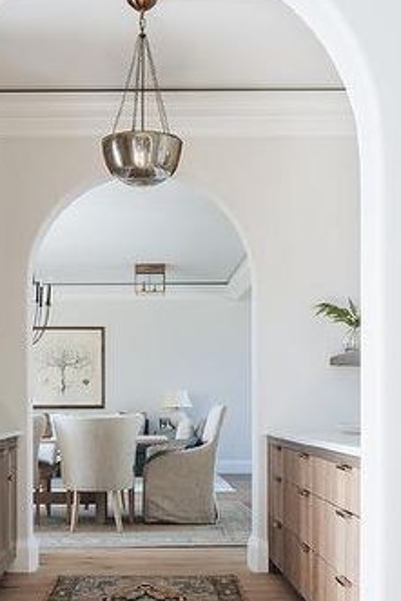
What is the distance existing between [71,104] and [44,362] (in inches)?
327

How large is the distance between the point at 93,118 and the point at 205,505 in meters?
3.40

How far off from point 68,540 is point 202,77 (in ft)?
10.9

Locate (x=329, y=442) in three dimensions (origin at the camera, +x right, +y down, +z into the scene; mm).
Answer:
(514, 567, 4166)

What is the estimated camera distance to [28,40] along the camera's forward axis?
5020mm

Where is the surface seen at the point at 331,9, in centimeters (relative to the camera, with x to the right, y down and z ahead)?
(38, -86, 307)

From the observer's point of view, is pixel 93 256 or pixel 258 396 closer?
pixel 258 396

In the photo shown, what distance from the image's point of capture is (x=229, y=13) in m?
4.66

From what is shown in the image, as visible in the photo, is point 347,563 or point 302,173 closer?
point 347,563

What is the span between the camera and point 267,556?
592 cm

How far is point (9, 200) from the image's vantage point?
19.9 feet

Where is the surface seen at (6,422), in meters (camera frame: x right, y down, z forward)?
(-1.14, 0.72, 6.03)

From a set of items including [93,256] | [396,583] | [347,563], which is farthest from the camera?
[93,256]

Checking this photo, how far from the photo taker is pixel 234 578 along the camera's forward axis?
5647mm

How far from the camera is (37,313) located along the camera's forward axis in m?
12.4

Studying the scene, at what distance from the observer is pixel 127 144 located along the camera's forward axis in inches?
180

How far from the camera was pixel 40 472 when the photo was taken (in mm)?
8659

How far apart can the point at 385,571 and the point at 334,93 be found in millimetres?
3547

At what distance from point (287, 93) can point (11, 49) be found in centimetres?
165

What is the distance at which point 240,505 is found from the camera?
935 cm

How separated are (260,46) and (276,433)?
86.3 inches

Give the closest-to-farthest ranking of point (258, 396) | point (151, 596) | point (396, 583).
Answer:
point (396, 583)
point (151, 596)
point (258, 396)

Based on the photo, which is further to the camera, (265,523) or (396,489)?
(265,523)
